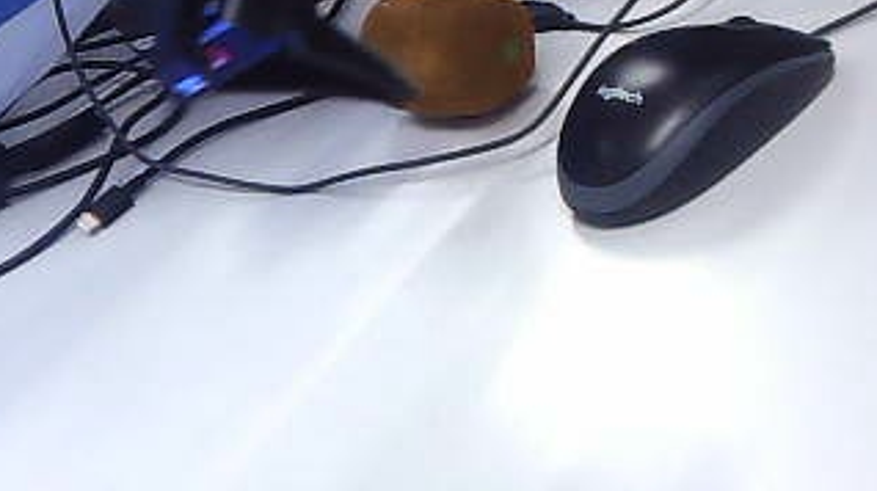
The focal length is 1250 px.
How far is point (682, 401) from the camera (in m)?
0.333
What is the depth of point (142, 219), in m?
0.516
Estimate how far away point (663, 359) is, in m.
0.348
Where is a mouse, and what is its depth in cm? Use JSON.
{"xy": [685, 100], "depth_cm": 39.8}
